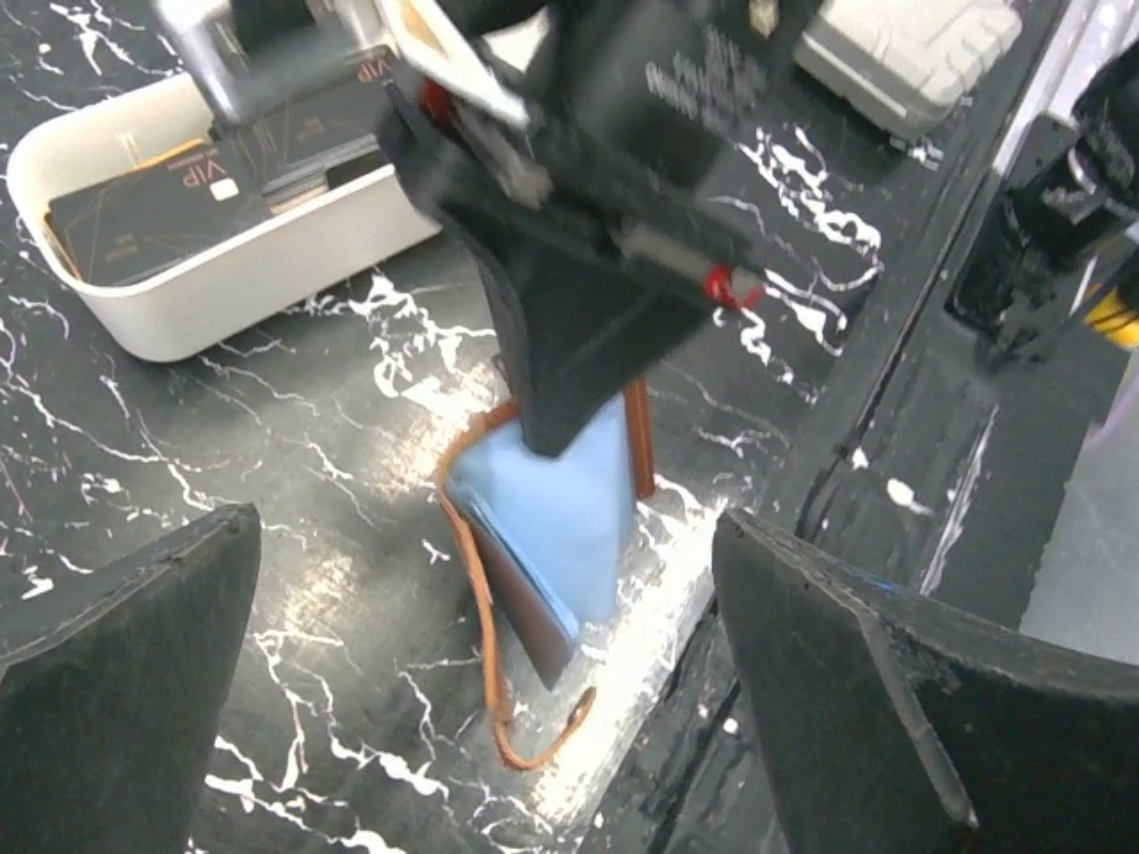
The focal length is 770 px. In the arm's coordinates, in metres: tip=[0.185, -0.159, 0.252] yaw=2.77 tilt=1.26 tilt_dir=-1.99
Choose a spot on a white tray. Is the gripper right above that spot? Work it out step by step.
White tray: pixel (169, 315)
Going straight down, the gripper lands at: (416, 653)
Offset right in the image ≈ -0.125 m
Offset up in the image ≈ 0.148 m
Image right, in the arm's axes = (cos(yaw), sin(yaw)) = (cos(2.77), sin(2.77)) = (-0.932, 0.363)
Image up, in the arm's axes = (-sin(yaw), cos(yaw)) = (-0.363, -0.932)
Move = offset right * image right + offset up * image up = -0.125 * (-0.932, 0.363) + 0.148 * (-0.363, -0.932) = (0.063, -0.183) m
Goal = tip + move = (0.185, -0.159) + (0.063, -0.183) = (0.248, -0.342) m
Length of the move = sqrt(0.063^2 + (-0.183)^2) = 0.194 m
Lined up (within 0.02 m)? 0.194 >= 0.02, so no
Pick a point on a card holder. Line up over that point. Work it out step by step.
Card holder: pixel (541, 515)
Going straight down, the gripper lands at: (416, 653)
Offset right in the image ≈ 0.037 m
Offset up in the image ≈ 0.037 m
Image right, in the arm's axes = (cos(yaw), sin(yaw)) = (cos(2.77), sin(2.77)) = (-0.932, 0.363)
Image up, in the arm's axes = (-sin(yaw), cos(yaw)) = (-0.363, -0.932)
Move = offset right * image right + offset up * image up = 0.037 * (-0.932, 0.363) + 0.037 * (-0.363, -0.932) = (-0.048, -0.021) m
Goal = tip + move = (0.185, -0.159) + (-0.048, -0.021) = (0.137, -0.180) m
Length of the move = sqrt((-0.048)^2 + (-0.021)^2) = 0.052 m
Lined up before the move (within 0.02 m)? 0.052 >= 0.02, so no
